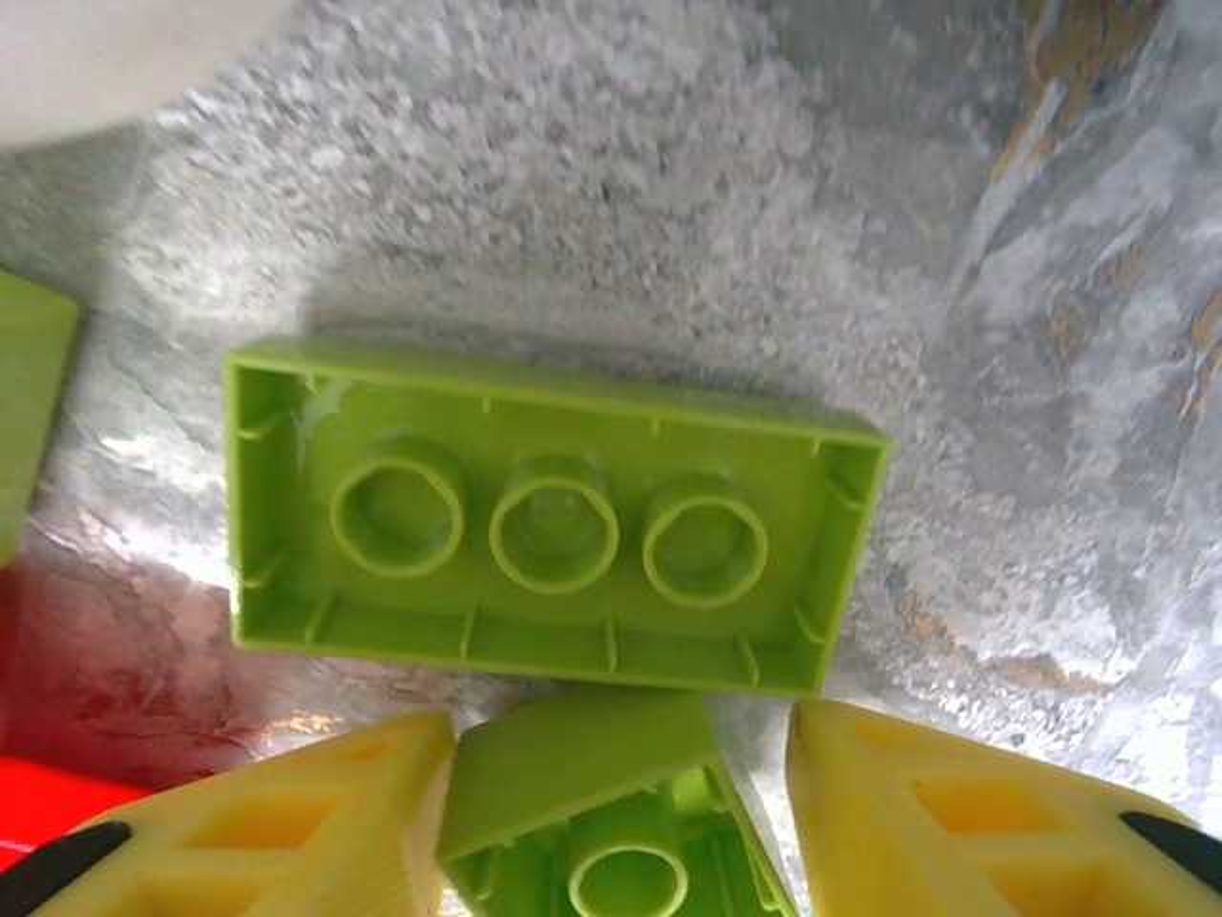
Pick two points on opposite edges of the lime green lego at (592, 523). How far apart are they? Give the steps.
Actual span ≈ 6.3 cm
Edge pixels: (232, 488), (857, 550)
Apparent span = √((857 - 232)² + (550 - 488)²) = 628 px
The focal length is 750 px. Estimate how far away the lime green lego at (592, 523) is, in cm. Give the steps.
Depth = focal length × actual span / apparent span = 750 × 6.3 / 628 = 7.5 cm
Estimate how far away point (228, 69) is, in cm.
7.1
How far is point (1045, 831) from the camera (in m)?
0.061
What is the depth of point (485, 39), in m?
0.071
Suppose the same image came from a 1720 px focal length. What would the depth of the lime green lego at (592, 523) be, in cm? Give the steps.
Depth = focal length × actual span / apparent span = 1720 × 6.3 / 628 = 17.3 cm
